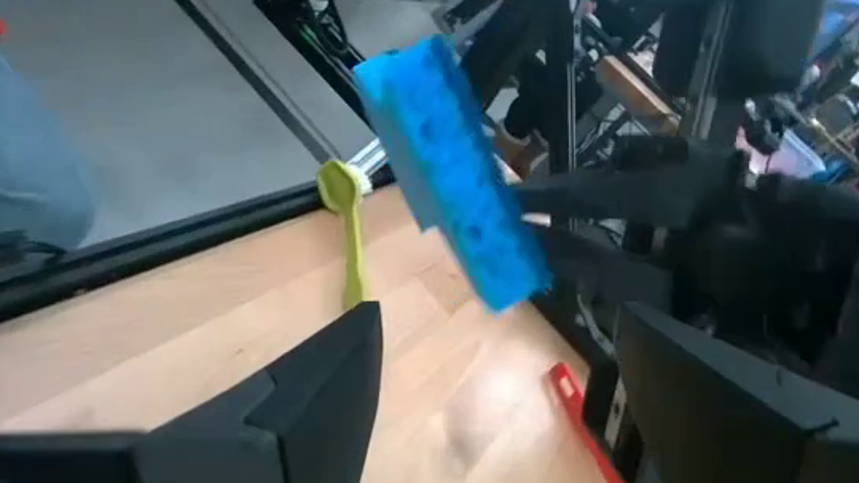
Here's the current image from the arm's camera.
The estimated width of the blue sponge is 0.034m.
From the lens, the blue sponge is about 0.163m away.
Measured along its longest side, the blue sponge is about 0.089m.
